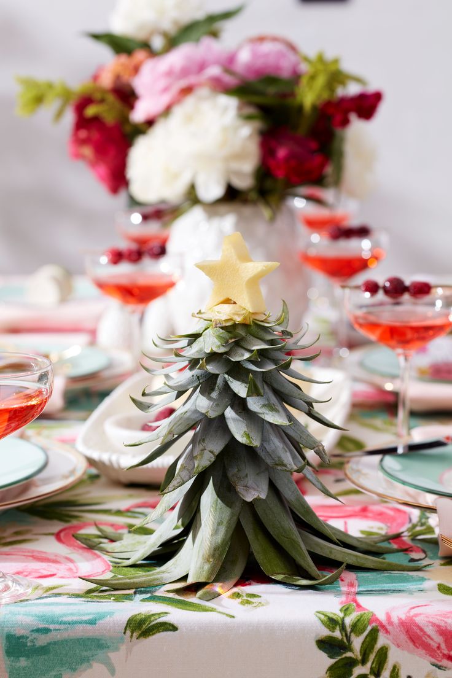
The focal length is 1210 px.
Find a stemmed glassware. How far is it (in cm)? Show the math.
Pixel: (341, 260)
Endpoints: (340, 356), (341, 224)
Apparent size = sqrt((341 - 340)^2 + (356 - 224)^2) = 132 px
Real size ≈ 16.9 cm
Depth = focal length * real size / apparent size = 1210 * 16.9 / 132 = 154.9 cm
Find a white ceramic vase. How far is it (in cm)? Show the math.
Pixel: (208, 245)
Endpoints: (147, 308), (297, 233)
Apparent size = sqrt((297 - 147)^2 + (308 - 233)^2) = 168 px
Real size ≈ 21.3 cm
Depth = focal length * real size / apparent size = 1210 * 21.3 / 168 = 153.4 cm
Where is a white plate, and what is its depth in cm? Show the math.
Pixel: (157, 469)
Endpoints: (76, 444), (350, 398)
Apparent size = sqrt((350 - 76)^2 + (444 - 398)^2) = 278 px
Real size ≈ 26.2 cm
Depth = focal length * real size / apparent size = 1210 * 26.2 / 278 = 114.0 cm
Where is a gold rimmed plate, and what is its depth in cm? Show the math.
Pixel: (384, 484)
Endpoints: (345, 464), (436, 508)
Apparent size = sqrt((436 - 345)^2 + (508 - 464)^2) = 101 px
Real size ≈ 8.5 cm
Depth = focal length * real size / apparent size = 1210 * 8.5 / 101 = 101.8 cm
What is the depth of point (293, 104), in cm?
149.9
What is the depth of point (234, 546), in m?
0.89
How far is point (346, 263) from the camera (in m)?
1.56
